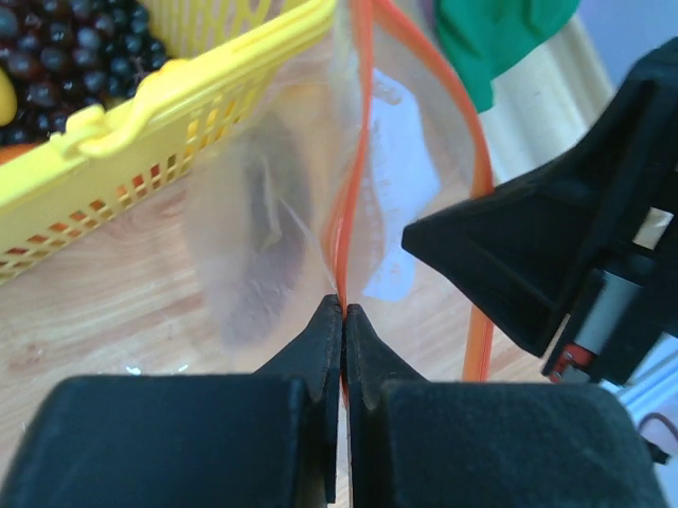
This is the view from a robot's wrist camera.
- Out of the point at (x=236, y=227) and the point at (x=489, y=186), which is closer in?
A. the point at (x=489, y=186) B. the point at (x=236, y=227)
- A. the point at (x=489, y=186)
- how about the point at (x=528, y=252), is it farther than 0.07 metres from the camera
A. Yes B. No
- A. Yes
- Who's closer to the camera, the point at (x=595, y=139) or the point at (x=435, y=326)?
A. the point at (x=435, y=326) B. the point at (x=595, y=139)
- B. the point at (x=595, y=139)
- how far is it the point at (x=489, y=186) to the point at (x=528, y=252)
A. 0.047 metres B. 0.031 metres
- B. 0.031 metres
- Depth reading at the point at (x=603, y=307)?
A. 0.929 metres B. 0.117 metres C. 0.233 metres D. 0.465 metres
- B. 0.117 metres
